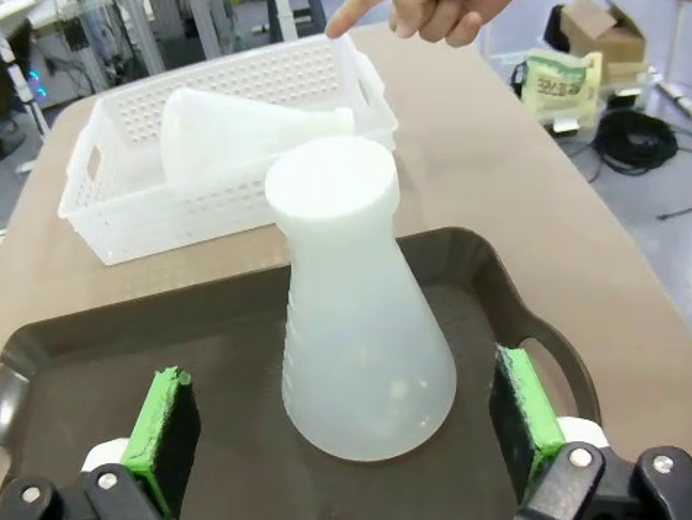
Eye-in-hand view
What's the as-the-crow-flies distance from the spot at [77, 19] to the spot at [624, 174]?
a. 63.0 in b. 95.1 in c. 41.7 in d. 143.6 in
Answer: b. 95.1 in
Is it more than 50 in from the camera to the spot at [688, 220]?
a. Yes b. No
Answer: a. Yes
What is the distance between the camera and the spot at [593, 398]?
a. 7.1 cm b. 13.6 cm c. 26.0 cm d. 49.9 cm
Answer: c. 26.0 cm
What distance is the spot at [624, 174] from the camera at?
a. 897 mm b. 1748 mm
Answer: b. 1748 mm
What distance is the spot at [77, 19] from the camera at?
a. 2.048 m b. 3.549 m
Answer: a. 2.048 m
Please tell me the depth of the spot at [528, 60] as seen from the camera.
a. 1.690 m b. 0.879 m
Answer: a. 1.690 m
